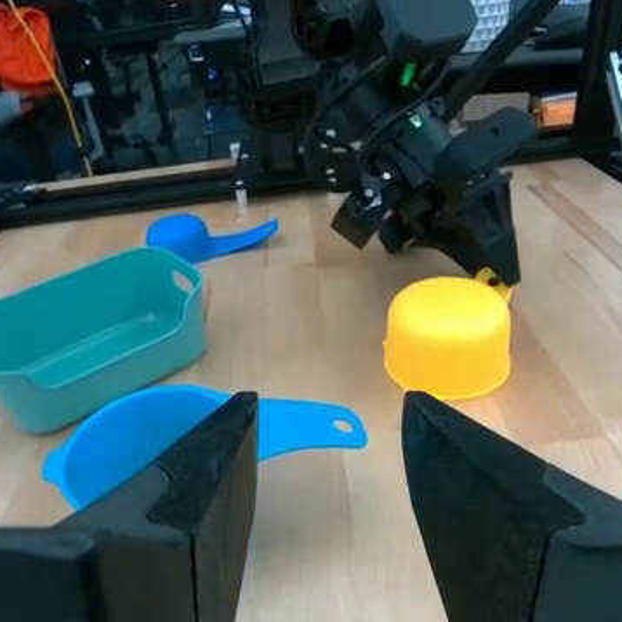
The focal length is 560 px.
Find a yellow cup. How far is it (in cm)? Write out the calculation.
Pixel: (447, 346)
Edge pixels: (388, 338), (509, 338)
Size in the image = 509 - 388 = 121 px
True size ≈ 7.3 cm
Distance = focal length * true size / size in the image = 560 * 7.3 / 121 = 33.8 cm
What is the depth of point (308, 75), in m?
0.592
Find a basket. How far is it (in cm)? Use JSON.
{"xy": [87, 336], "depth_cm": 43.6}
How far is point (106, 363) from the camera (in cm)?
35.3
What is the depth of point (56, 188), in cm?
78.7
